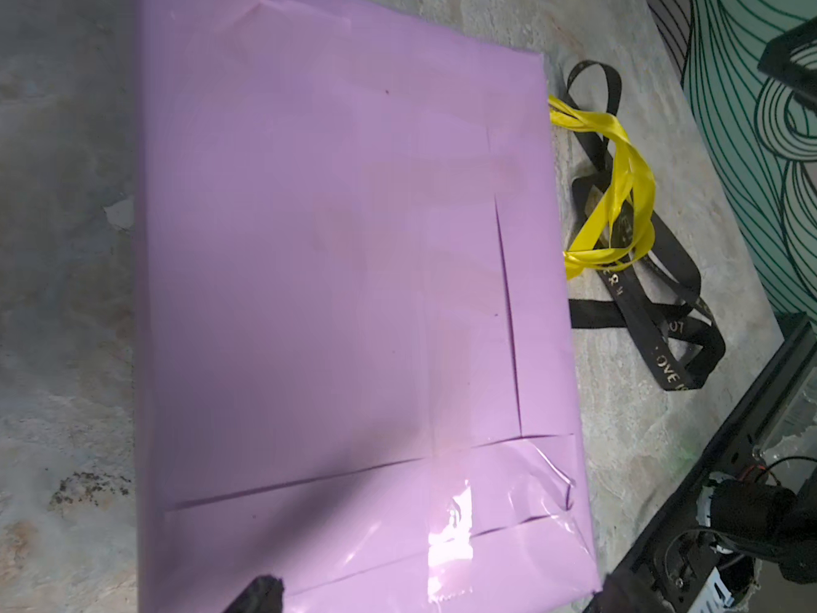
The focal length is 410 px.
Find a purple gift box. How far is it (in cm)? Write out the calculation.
Pixel: (358, 443)
Edges: (138, 345), (570, 337)
Size in the image = √((570 − 138)² + (345 − 337)²) = 432 px
Real size ≈ 15.8 cm
Distance from the camera = focal length × real size ÷ size in the image = 410 × 15.8 ÷ 432 = 15.0 cm
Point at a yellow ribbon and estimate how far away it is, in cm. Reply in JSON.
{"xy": [632, 179], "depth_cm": 37.4}
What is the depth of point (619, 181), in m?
0.37
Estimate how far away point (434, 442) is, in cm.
15.1
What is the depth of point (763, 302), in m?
0.51
